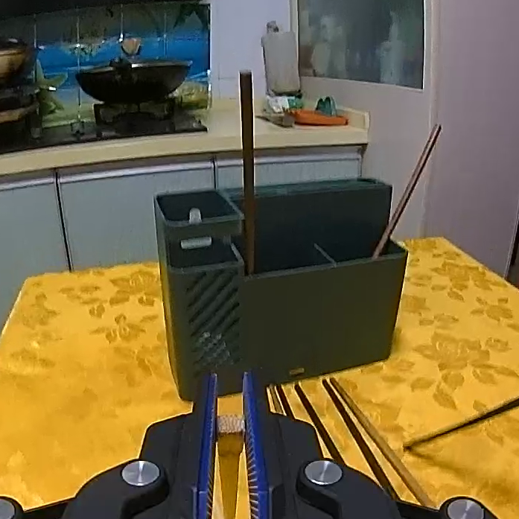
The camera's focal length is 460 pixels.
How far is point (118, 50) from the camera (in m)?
1.370
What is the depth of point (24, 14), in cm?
114.4
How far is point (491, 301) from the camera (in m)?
0.514
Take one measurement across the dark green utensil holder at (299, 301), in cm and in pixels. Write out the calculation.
Actual size ~ 17.1 cm
Edge pixels: (276, 186), (294, 379)
Apparent size = sqrt((294 - 276)**2 + (379 - 186)**2) = 194 px
